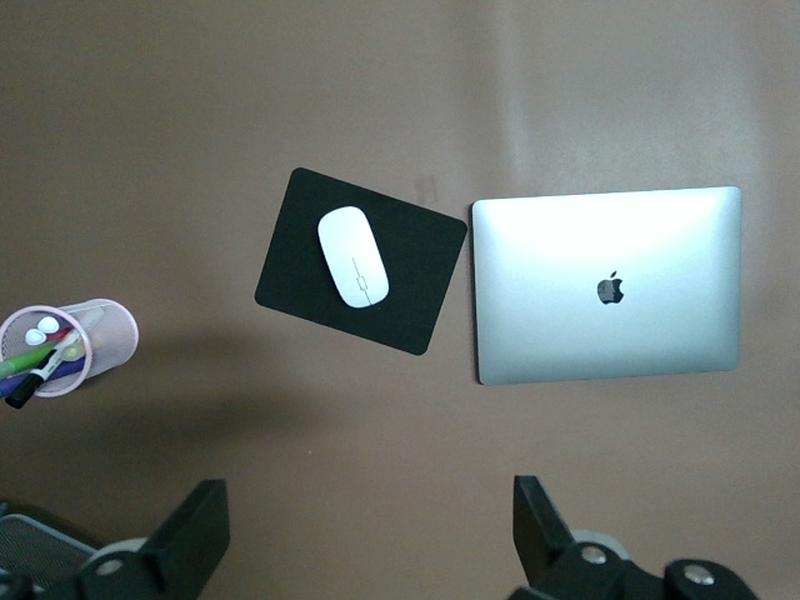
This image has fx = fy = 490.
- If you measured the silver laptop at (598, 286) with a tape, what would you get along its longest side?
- approx. 30.2 cm
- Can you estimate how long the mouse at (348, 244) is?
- approx. 11.2 cm
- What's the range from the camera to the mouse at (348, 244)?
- approx. 52.5 cm
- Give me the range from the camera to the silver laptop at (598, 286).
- approx. 54.6 cm
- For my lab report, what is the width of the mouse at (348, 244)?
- approx. 5.7 cm
